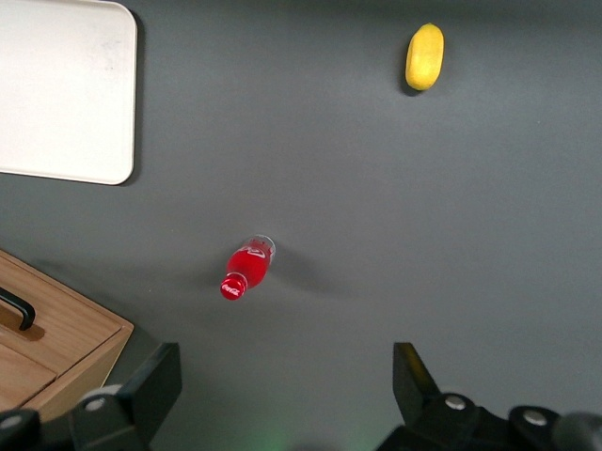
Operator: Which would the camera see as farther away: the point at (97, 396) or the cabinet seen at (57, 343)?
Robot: cabinet seen at (57, 343)
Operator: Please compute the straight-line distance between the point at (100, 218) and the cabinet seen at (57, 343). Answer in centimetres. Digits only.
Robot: 20.0
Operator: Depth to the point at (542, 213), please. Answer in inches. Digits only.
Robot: 22.4
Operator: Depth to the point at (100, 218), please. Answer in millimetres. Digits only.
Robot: 597
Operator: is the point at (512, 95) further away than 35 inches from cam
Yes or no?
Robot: no
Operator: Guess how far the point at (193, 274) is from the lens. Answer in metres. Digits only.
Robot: 0.609
